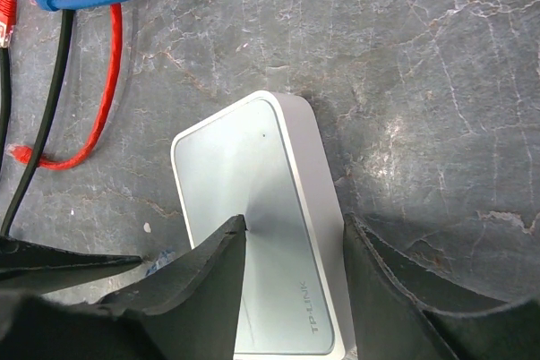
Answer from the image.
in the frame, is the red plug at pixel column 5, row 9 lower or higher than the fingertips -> higher
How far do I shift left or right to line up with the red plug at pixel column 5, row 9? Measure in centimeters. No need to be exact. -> 24 centimeters to the left
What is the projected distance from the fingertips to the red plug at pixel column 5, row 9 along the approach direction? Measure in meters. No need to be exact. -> ~0.22 meters
